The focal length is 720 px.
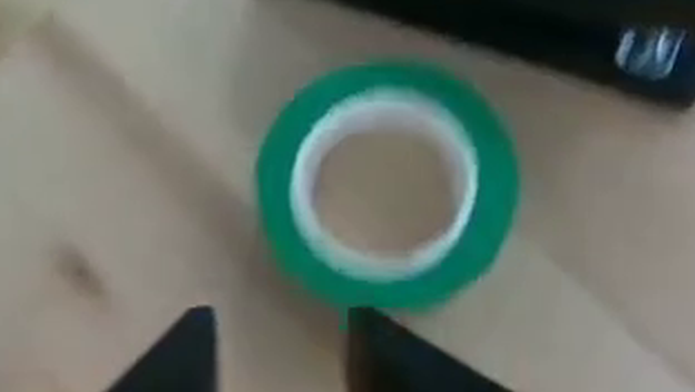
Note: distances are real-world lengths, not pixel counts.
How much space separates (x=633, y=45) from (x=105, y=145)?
0.142 metres

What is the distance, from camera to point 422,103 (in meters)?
0.177

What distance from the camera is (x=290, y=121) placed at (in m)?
0.180

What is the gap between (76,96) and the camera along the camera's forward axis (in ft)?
0.684

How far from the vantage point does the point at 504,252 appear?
0.195 meters

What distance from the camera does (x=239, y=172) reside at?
202 millimetres

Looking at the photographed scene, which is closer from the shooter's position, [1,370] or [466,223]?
[466,223]

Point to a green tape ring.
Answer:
[386, 190]

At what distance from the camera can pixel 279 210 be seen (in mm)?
175

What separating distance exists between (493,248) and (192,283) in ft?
0.265

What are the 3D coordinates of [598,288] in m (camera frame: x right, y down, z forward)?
(0.061, 0.023, 0.193)

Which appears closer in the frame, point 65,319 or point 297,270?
point 297,270

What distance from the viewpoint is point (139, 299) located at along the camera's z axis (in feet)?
0.647

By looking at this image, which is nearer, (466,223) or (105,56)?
(466,223)

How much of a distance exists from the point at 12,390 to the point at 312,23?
0.447 feet

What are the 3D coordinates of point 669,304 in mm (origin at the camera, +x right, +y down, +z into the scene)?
(78, 27, 191)

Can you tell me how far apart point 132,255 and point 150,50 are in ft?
0.200

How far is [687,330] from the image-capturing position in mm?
190
